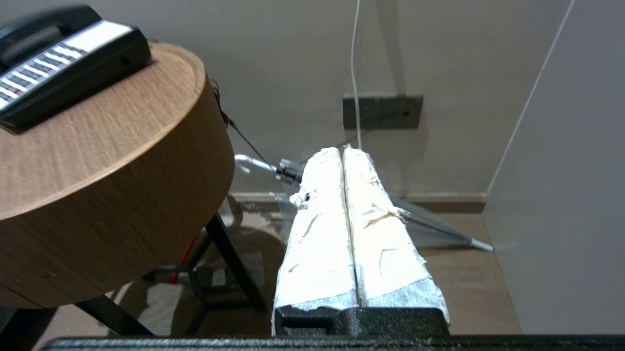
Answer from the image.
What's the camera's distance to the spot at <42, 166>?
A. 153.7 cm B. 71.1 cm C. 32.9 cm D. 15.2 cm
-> C. 32.9 cm
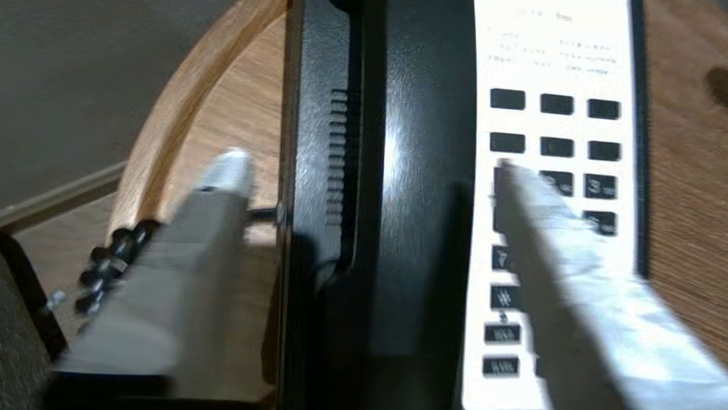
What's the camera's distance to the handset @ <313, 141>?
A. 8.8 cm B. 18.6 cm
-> B. 18.6 cm
